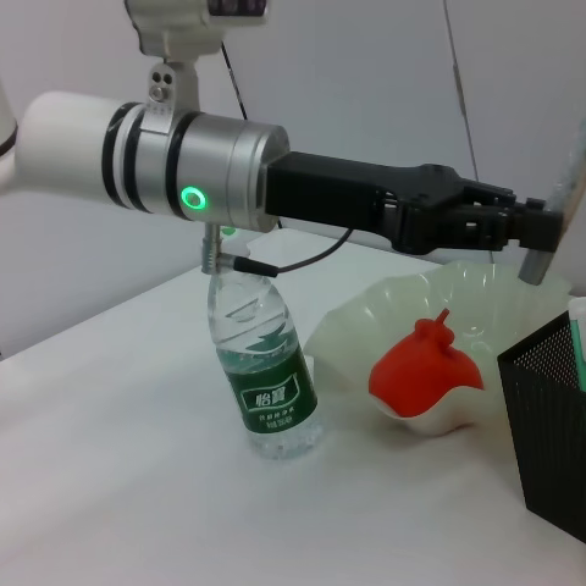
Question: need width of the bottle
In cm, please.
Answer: The physical width of the bottle comes out to 5.5 cm.

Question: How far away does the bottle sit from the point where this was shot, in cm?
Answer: The estimated depth of the bottle from the camera is 51.5 cm.

